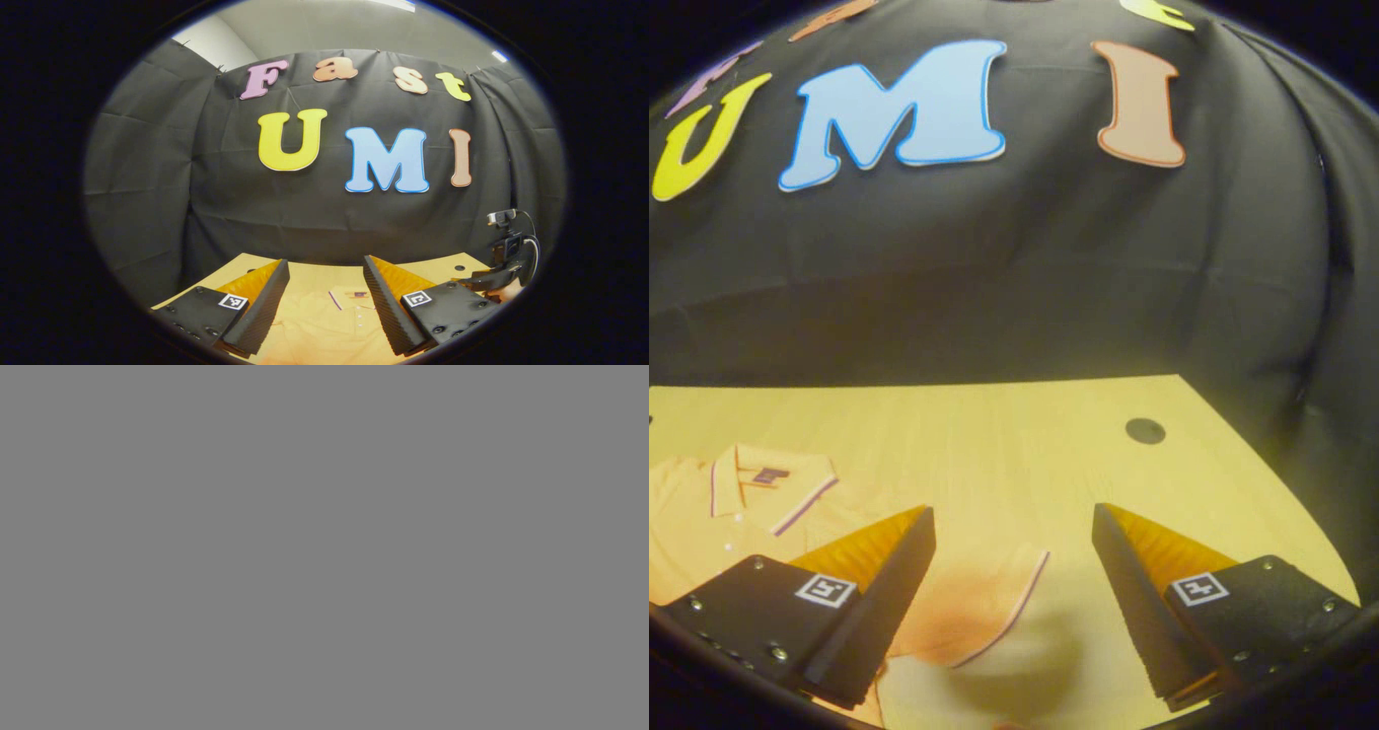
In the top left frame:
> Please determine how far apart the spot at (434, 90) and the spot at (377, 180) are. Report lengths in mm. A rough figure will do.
Roughly 868mm.
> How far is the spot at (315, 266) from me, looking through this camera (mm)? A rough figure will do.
Roughly 644mm.
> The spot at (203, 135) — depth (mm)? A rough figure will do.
Roughly 863mm.
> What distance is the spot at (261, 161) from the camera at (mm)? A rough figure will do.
Roughly 789mm.
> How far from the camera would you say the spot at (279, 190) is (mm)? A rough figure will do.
Roughly 762mm.
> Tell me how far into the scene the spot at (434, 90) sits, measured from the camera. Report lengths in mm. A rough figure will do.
Roughly 718mm.
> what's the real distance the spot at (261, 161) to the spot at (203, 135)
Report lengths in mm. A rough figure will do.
Roughly 595mm.
